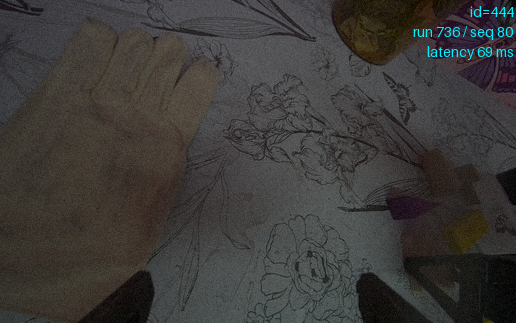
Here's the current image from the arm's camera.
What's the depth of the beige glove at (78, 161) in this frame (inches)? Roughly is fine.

7

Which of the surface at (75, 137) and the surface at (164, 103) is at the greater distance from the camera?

surface at (164, 103)

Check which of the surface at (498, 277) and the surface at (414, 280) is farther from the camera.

surface at (414, 280)

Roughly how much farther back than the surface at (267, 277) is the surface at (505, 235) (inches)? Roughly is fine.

6

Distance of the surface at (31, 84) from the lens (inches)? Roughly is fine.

7

